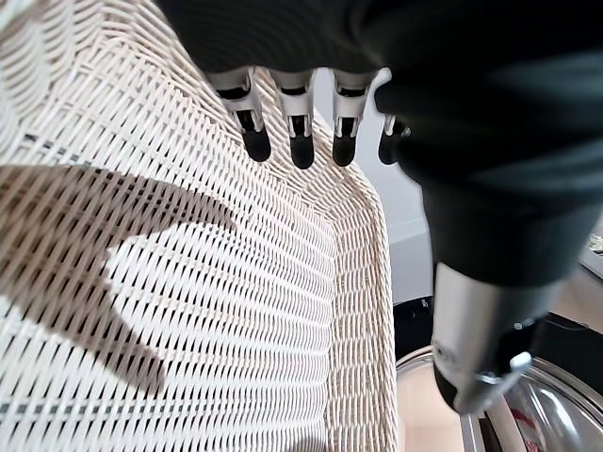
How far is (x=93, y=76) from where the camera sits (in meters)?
0.156

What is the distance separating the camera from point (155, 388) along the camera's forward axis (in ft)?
0.503

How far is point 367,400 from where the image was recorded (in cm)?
26.1

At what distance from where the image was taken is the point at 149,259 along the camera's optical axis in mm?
164

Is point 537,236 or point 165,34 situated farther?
point 165,34

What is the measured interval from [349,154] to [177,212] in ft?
0.366

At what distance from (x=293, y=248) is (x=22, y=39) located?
0.210 meters

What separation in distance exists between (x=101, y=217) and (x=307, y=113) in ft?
0.376

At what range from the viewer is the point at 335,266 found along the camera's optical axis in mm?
330

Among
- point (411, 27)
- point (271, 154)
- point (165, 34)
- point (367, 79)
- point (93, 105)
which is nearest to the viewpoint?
point (411, 27)

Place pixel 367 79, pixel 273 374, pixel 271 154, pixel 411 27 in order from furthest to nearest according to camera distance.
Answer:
pixel 271 154 → pixel 273 374 → pixel 367 79 → pixel 411 27

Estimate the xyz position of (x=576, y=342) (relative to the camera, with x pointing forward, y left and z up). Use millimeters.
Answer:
(324, -298, -112)

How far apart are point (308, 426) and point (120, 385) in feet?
0.529

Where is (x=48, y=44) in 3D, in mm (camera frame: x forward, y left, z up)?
(122, 109, 83)

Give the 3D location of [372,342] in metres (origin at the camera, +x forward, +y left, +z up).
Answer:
(0.280, -0.062, -0.096)

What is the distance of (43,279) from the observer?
12.4cm

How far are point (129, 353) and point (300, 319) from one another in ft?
0.468

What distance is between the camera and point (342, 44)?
0.206 ft

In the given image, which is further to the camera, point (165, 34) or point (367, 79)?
point (165, 34)

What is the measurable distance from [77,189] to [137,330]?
76mm

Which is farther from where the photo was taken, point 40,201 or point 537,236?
point 40,201

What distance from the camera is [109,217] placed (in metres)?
0.152

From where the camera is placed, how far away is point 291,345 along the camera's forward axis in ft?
0.811
